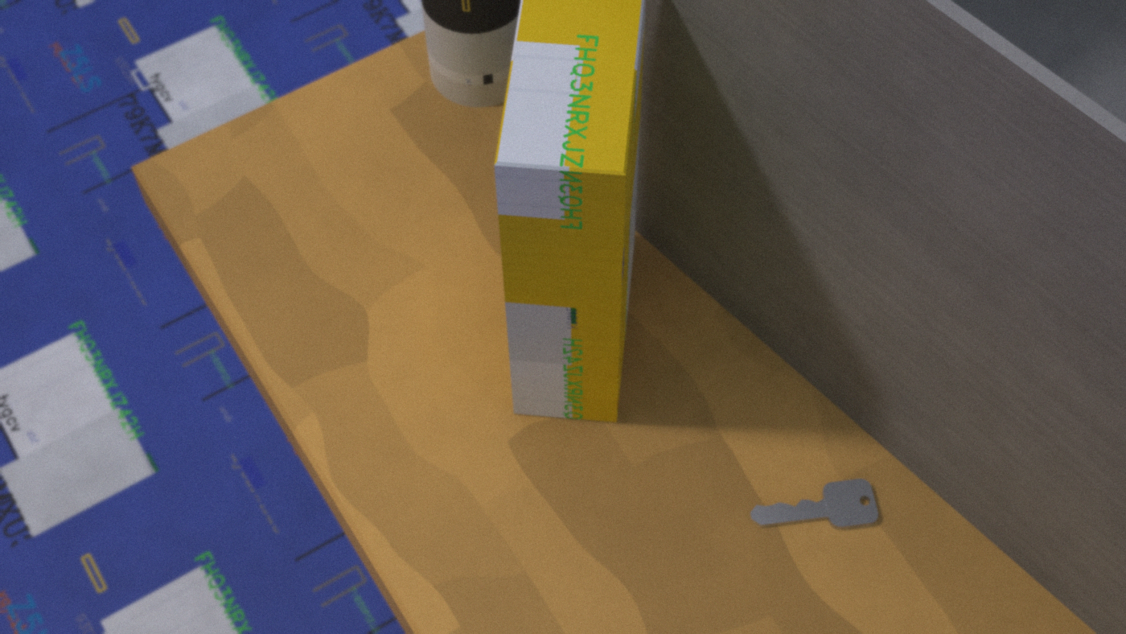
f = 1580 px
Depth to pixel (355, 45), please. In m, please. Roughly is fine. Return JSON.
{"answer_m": 1.60}
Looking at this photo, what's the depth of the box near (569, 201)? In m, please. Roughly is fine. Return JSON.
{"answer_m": 0.49}
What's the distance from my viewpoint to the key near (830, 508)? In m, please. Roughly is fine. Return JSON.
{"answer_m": 0.59}
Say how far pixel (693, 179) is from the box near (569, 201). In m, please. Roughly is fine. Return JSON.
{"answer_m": 0.11}
